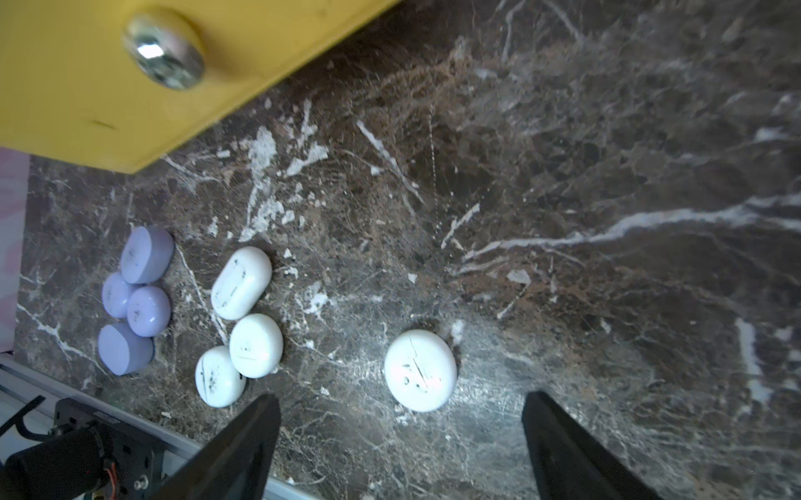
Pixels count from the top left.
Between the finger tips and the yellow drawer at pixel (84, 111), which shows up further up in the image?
The yellow drawer at pixel (84, 111) is further up in the image.
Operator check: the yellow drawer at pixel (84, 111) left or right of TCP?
Going by the photo, left.
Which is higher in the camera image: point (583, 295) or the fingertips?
Point (583, 295) is higher in the camera image.
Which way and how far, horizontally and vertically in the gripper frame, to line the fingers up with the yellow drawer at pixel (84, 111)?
It's 13.8 centimeters left and 8.4 centimeters up.
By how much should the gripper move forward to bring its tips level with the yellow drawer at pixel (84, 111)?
That'd be 7.1 centimeters.
